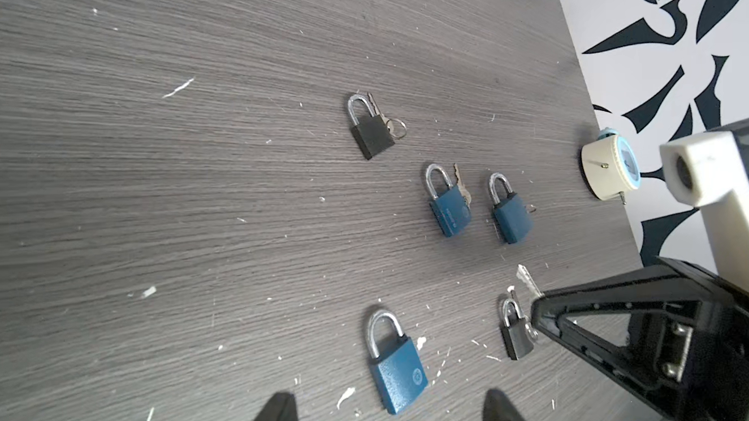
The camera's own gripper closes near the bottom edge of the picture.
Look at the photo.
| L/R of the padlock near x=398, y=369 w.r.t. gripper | Right. |
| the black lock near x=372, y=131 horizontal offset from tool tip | Left by 0.006 metres. |
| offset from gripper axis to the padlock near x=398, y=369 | Right by 0.013 metres, down by 0.135 metres. |
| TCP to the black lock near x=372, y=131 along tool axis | 0.248 metres. |
